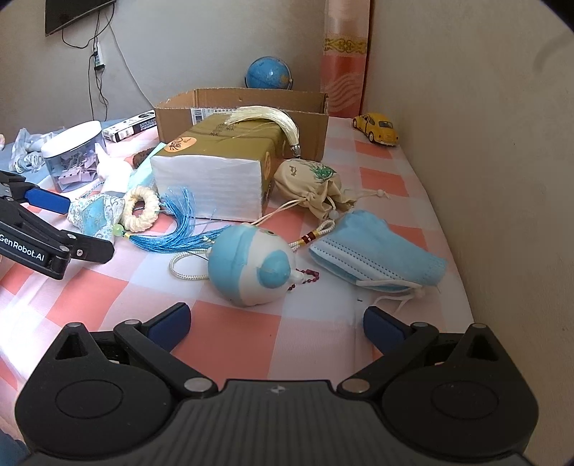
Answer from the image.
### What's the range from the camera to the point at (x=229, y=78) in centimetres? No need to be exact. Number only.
115

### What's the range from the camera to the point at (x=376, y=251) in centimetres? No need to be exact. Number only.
16

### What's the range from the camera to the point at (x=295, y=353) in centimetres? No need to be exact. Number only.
14

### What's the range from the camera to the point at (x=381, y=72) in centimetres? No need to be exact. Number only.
54

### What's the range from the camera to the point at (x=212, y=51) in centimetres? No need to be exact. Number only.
105

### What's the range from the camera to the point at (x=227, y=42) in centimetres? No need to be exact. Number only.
101

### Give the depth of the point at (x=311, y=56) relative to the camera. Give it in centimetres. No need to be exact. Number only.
102

